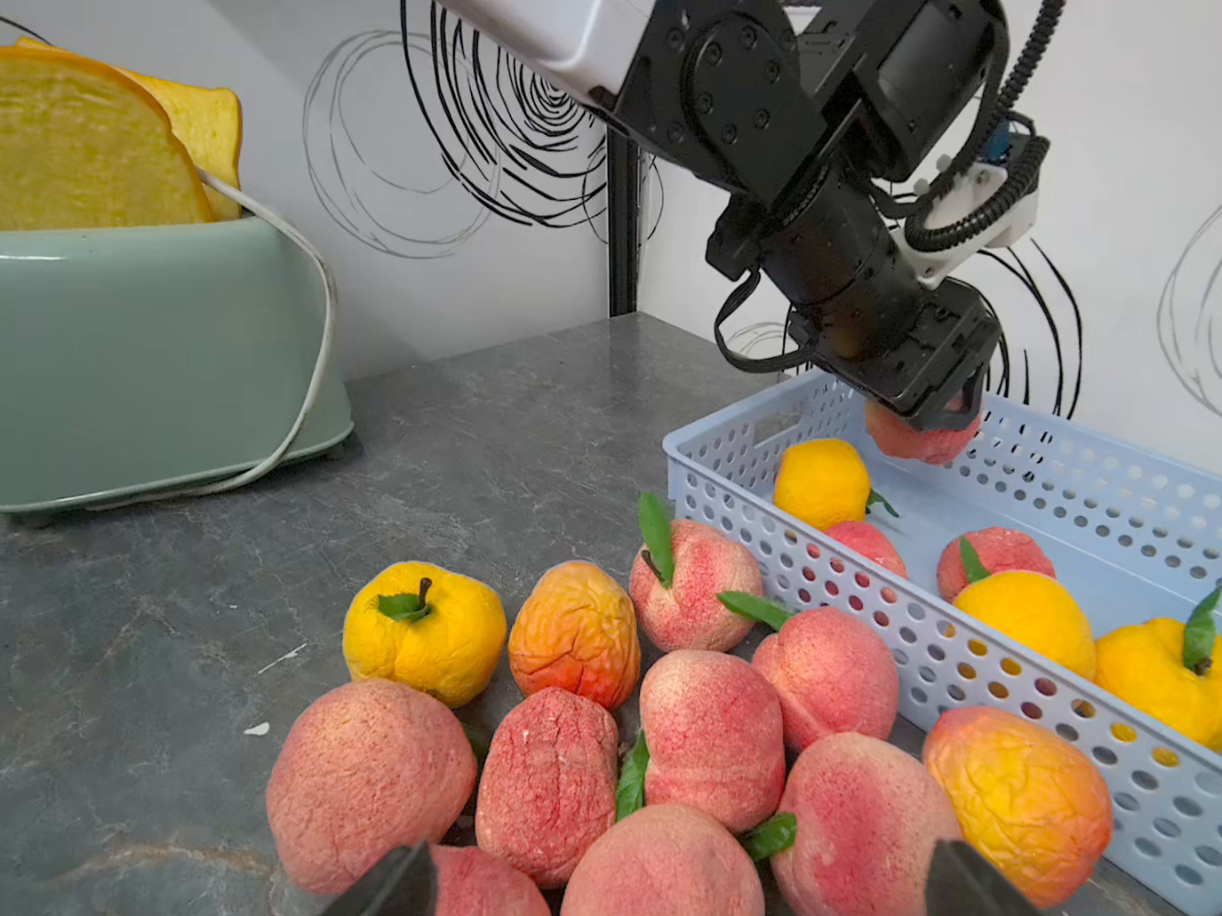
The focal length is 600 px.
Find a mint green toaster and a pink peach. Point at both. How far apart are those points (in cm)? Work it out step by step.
Mint green toaster: pixel (97, 364), depth ≈ 36.6 cm
Pink peach: pixel (370, 786), depth ≈ 21.2 cm
Gap in the image plane ≈ 30.6 cm
Depth gap = 36.6 - 21.2 = 15.4 cm
Total distance = √(gap in the image plane² + depth gap²) = √(30.6² + 15.4²) = 34.3 cm
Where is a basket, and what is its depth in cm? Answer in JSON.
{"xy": [1146, 527], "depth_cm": 41.5}
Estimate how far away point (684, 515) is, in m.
0.381
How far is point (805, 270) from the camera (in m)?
0.282
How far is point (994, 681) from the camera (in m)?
0.275
